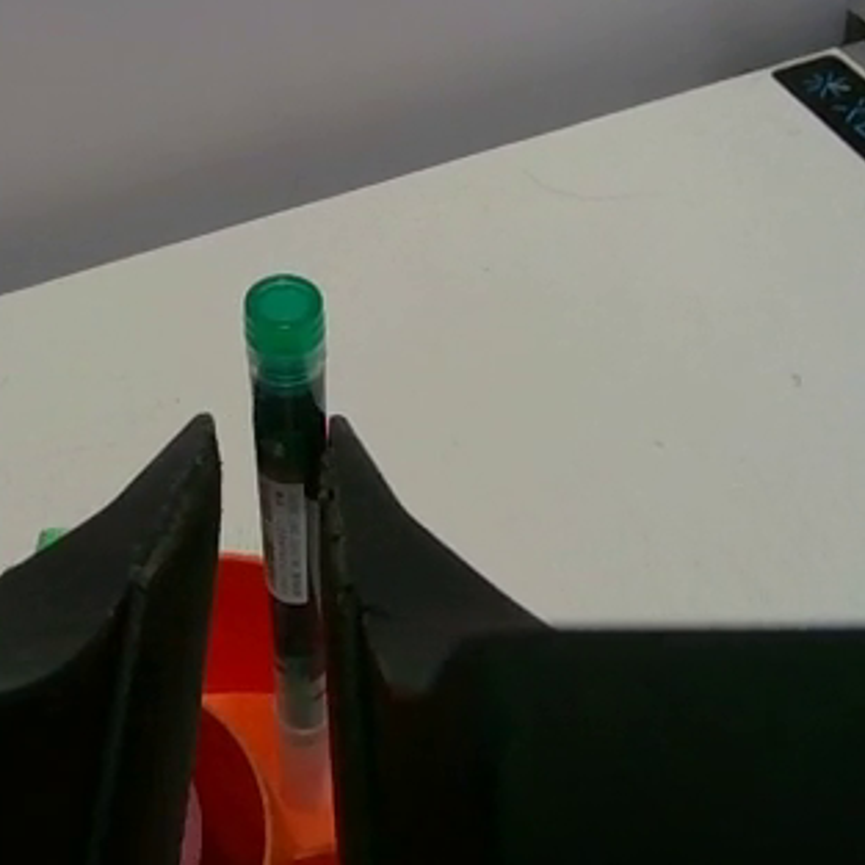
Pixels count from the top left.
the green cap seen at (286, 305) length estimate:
0.5 inches
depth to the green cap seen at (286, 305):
4.9 inches
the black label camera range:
18.7 inches
